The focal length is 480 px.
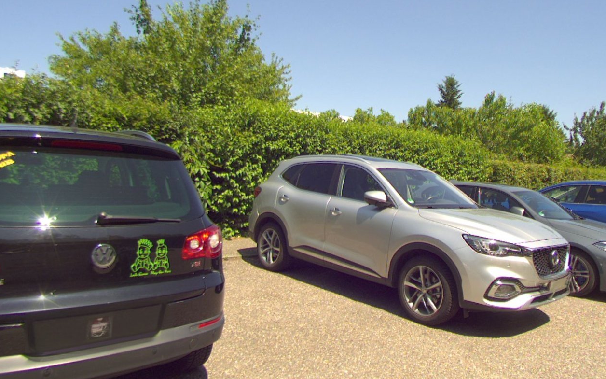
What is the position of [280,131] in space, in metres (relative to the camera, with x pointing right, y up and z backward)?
(-0.43, 1.10, -9.52)

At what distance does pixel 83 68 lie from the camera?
11202mm

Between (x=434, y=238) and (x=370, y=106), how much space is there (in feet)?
138

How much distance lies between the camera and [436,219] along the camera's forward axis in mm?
4791

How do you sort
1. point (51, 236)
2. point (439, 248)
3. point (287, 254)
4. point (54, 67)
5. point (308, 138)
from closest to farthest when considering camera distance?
point (51, 236) → point (439, 248) → point (287, 254) → point (308, 138) → point (54, 67)

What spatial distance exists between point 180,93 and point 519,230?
757 centimetres

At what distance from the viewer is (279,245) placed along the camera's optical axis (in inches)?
268

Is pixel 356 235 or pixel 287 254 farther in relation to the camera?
pixel 287 254

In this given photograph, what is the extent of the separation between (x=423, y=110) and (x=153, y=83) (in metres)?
13.1

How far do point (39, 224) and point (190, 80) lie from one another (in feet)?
29.6

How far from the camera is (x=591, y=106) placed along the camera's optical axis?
2764cm

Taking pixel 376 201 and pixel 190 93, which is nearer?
pixel 376 201

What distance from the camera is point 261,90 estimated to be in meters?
12.7

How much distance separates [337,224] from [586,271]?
3.53 meters

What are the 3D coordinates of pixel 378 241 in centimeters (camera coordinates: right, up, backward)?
(85, -56, -528)

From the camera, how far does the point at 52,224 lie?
240cm

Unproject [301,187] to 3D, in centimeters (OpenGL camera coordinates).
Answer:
(-1, 3, -662)

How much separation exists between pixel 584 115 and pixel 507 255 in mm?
28201

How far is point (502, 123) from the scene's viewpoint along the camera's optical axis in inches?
694

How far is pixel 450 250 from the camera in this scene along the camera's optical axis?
458 centimetres

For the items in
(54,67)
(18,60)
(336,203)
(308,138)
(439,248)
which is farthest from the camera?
(54,67)

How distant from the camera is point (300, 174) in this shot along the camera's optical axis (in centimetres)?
670

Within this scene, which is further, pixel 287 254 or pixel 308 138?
pixel 308 138
